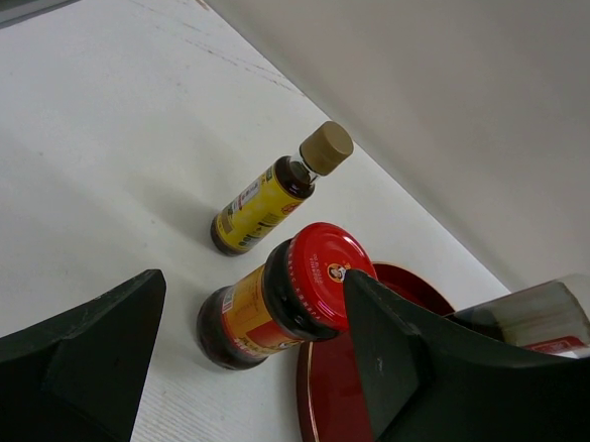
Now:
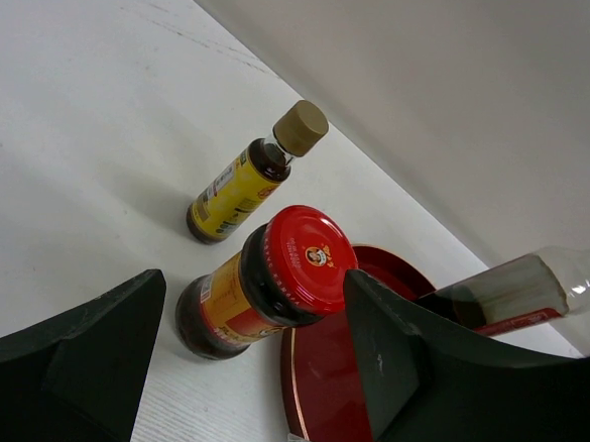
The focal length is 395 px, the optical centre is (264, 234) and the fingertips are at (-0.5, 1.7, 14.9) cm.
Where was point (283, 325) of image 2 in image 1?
[303, 339]
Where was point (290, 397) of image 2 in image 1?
[306, 410]
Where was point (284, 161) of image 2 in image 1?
[309, 179]
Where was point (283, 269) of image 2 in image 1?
[305, 284]
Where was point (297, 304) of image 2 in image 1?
[317, 318]
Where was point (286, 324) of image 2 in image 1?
[306, 338]
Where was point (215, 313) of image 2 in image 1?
[236, 324]
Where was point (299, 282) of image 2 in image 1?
[320, 297]
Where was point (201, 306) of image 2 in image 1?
[222, 316]
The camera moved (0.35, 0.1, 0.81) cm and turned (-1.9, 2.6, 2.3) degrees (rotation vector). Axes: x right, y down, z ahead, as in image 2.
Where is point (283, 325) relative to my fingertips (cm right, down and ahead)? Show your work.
In image 1: (303, 339)
Lens distortion: small
Corrected for the turn = (303, 339) rotated by (1.9, -2.6, -2.3) degrees = (289, 323)
Disparity in x = 289 - 283 = 6 px, too small to triangulate
Depth by eye ~ 22.9 cm
Right of the camera = (x - centre x) * depth / focal length = (283 - 264) * 22.9 / 395 = 1.1 cm
Down from the camera = (y - centre y) * depth / focal length = (325 - 234) * 22.9 / 395 = 5.3 cm
Offset = (right, down, depth) - fingertips = (1.1, 5.3, 22.9) - (-0.5, 1.7, 14.9) = (1.6, 3.6, 8.0) cm
Between the fingers? no
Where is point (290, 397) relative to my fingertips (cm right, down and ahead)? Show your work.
In image 1: (306, 410)
Lens distortion: small
Corrected for the turn = (306, 410) rotated by (1.9, -2.6, -2.3) degrees = (294, 392)
Disparity in y = 392 - 397 = -5 px, too small to triangulate
Depth by eye ~ 31.1 cm
Right of the camera = (x - centre x) * depth / focal length = (290 - 264) * 31.1 / 395 = 2.0 cm
Down from the camera = (y - centre y) * depth / focal length = (397 - 234) * 31.1 / 395 = 12.8 cm
Offset = (right, down, depth) - fingertips = (2.0, 12.8, 31.1) - (-0.5, 1.7, 14.9) = (2.5, 11.1, 16.2) cm
Between the fingers? no
